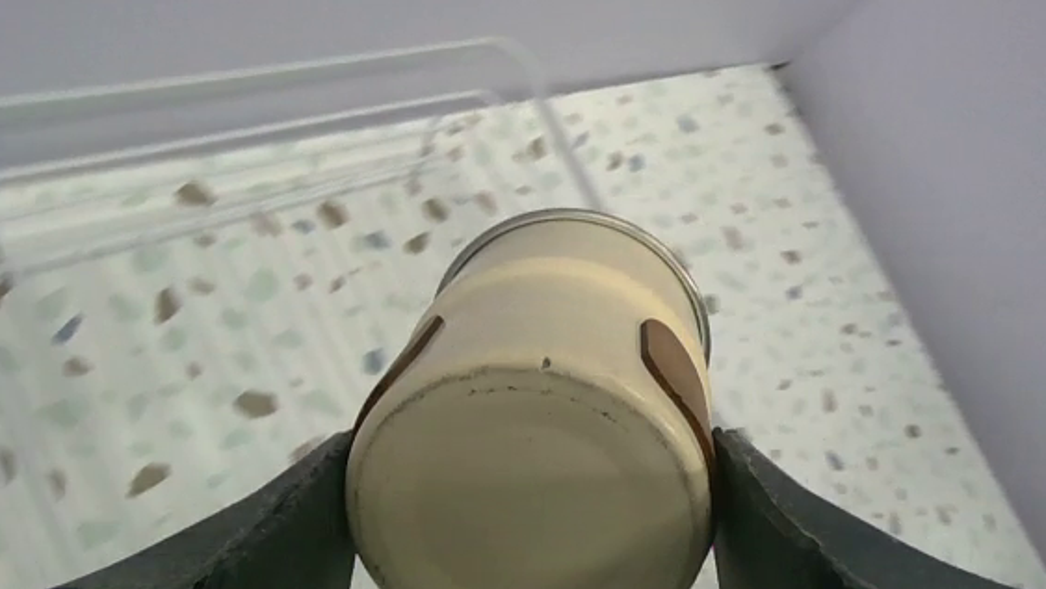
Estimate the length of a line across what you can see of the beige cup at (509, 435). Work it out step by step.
Actual size ≈ 5.8 cm
Endpoints: (355, 435), (708, 435)
Size in the image = 708 - 355 = 353 px
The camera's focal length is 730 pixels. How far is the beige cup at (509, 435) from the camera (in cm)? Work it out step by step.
Distance = focal length · actual size / size in the image = 730 · 5.8 / 353 = 12.0 cm
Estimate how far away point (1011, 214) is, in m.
0.70
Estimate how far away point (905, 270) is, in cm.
79.4
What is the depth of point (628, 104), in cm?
63.9
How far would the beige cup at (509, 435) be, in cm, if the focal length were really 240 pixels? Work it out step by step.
Distance = focal length · actual size / size in the image = 240 · 5.8 / 353 = 3.9 cm
